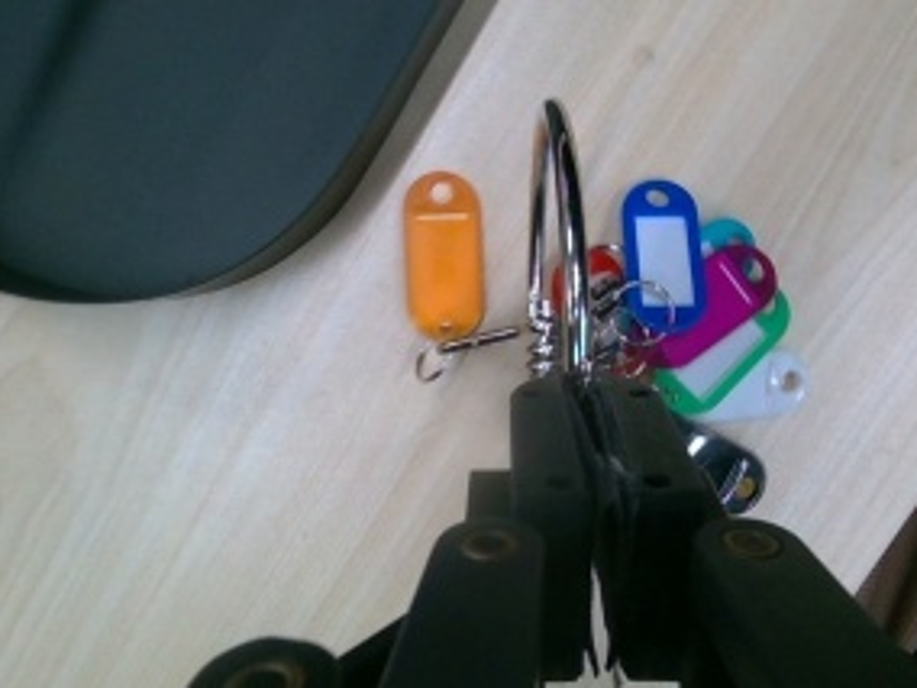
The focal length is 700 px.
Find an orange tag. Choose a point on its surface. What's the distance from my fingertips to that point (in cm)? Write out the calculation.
Where the fingertips would meet: pixel (573, 434), depth: about 11.4 cm
Orange tag: pixel (447, 253), depth: about 20.1 cm
Ahead = object depth - fingertip depth = 20.1 - 11.4 = 8.7 cm
Right of the fingertips: about -2.9 cm
Down from the fingertips: about -4.6 cm
Distance = sqrt(ahead^2 + right^2 + down^2) = sqrt(8.7^2 + (-2.9)^2 + (-4.6)^2) = 10.3 cm
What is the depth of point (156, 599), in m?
0.213
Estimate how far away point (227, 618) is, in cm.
21.5
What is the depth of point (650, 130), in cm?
20.4
